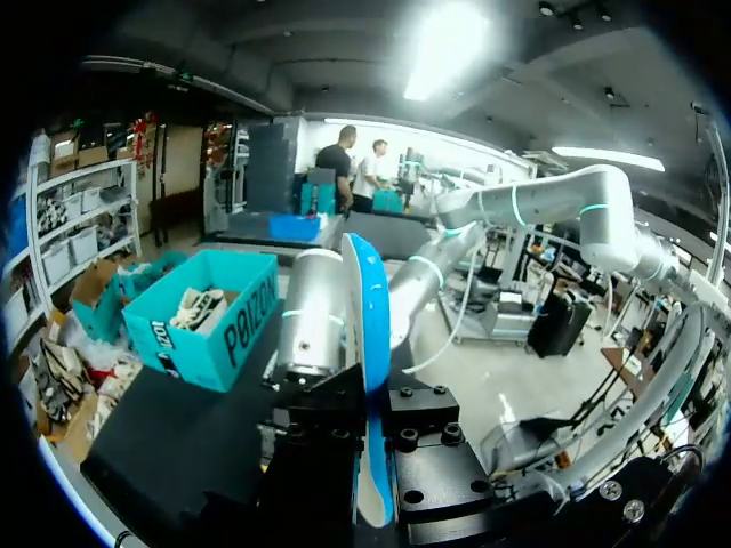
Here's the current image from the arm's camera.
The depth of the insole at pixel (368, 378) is 9.4 cm.
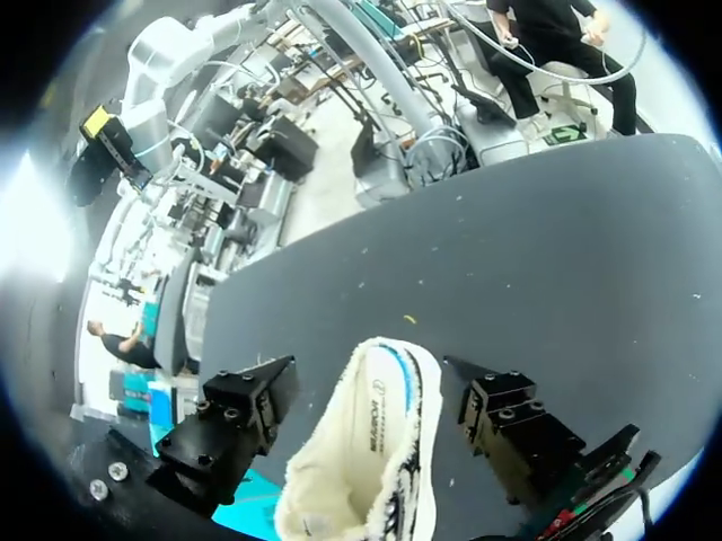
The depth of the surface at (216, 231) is 261.7 cm.
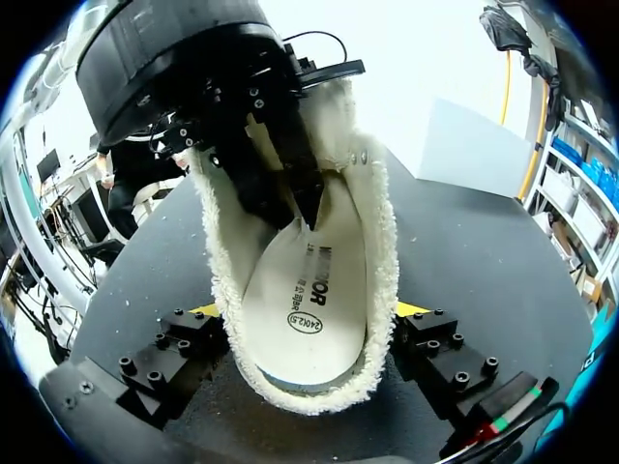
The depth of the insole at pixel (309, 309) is 9.3 cm.
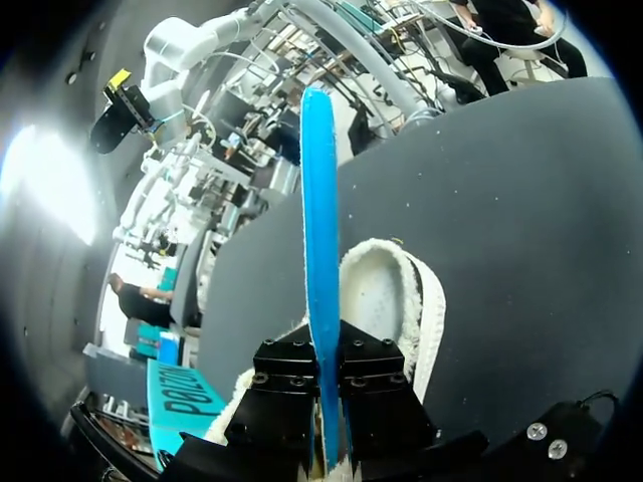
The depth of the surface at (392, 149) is 23.5 cm.
